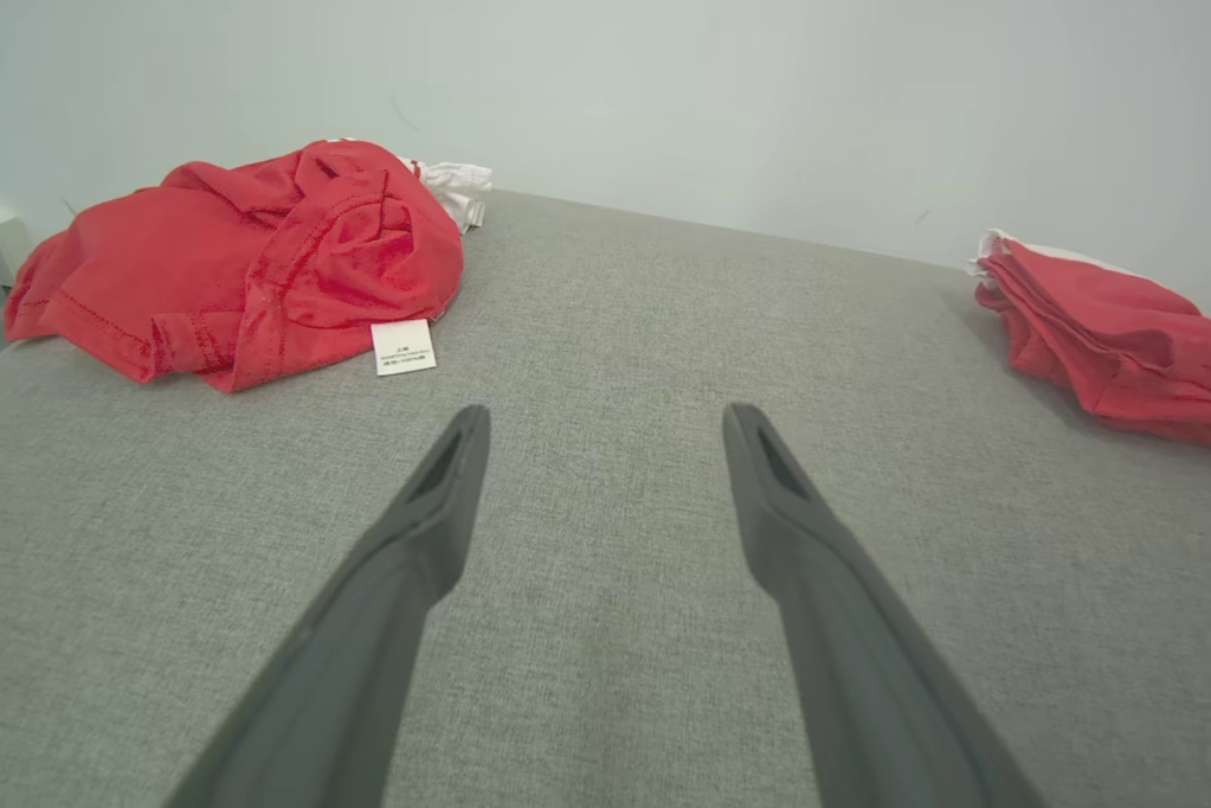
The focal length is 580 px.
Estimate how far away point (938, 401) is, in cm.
28.7
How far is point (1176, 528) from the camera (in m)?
0.240
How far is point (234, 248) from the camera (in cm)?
26.5
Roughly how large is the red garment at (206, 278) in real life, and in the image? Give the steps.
Actual size ~ 23.1 cm
Edge pixels: (8, 337), (442, 209)
Size in pixels = sqrt((442 - 8)**2 + (337 - 209)**2) = 452 px
